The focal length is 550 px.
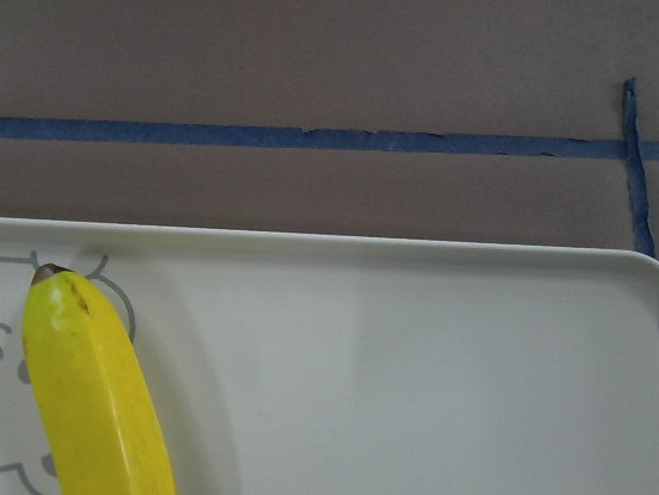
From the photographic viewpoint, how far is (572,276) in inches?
10.37

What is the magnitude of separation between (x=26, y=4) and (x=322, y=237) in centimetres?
17.5

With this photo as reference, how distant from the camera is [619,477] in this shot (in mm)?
250

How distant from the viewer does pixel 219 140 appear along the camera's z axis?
25.3cm

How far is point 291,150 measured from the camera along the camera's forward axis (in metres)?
0.257

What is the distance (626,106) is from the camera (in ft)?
0.938

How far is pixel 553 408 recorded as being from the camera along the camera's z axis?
0.251 m

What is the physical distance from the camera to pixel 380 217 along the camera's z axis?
25.7cm

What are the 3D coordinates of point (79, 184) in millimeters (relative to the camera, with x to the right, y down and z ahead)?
(-110, -28, 240)

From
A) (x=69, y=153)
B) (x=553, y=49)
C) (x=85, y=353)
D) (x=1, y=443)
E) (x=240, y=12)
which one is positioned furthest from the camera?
(x=553, y=49)

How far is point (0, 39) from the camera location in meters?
0.246

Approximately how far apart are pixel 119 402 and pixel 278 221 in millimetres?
102

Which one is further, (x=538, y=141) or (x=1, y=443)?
(x=538, y=141)

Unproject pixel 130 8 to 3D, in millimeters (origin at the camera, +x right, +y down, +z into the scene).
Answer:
(-94, -113, 258)

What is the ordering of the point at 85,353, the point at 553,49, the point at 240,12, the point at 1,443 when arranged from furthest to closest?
1. the point at 553,49
2. the point at 240,12
3. the point at 1,443
4. the point at 85,353

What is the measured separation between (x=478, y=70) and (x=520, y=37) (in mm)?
31

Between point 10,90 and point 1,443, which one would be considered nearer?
point 1,443

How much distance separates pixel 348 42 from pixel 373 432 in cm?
18.3

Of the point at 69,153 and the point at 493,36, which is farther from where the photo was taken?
the point at 493,36

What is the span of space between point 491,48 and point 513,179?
0.069 metres

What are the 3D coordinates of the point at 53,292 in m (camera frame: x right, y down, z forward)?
(-0.098, 0.016, 0.193)

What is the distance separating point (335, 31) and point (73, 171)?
14.0 cm

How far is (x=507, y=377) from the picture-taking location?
0.251m
